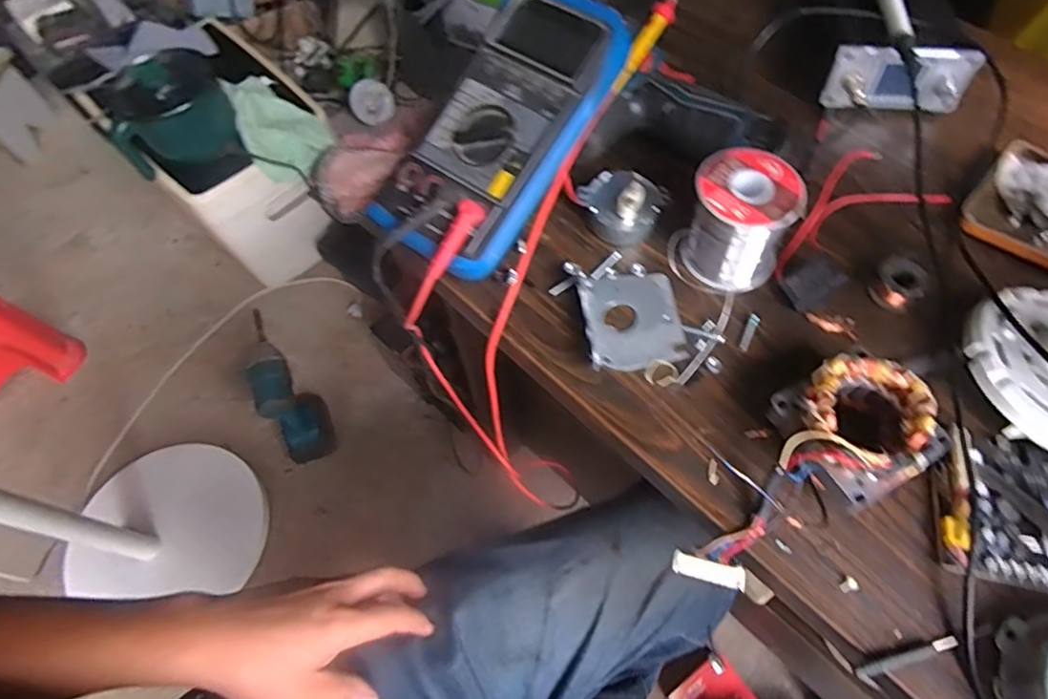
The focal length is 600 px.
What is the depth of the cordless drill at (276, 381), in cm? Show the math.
Edge pixels: (253, 321), (335, 436)
True span ≈ 24.8 cm
Span in the image = sqrt((335 - 253)^2 + (436 - 321)^2) = 141 px
Depth = focal length * true span / span in the image = 600 * 24.8 / 141 = 105.5 cm
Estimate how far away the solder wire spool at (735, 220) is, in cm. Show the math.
Edge pixels: (742, 147), (742, 293)
True span ≈ 9.6 cm
Span in the image = 293 - 147 = 146 px
Depth = focal length * true span / span in the image = 600 * 9.6 / 146 = 39.5 cm
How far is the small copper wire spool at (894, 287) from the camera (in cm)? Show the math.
Edge pixels: (912, 259), (886, 310)
True span ≈ 3.8 cm
Span in the image = sqrt((912 - 886)^2 + (310 - 259)^2) = 57 px
Depth = focal length * true span / span in the image = 600 * 3.8 / 57 = 40.0 cm
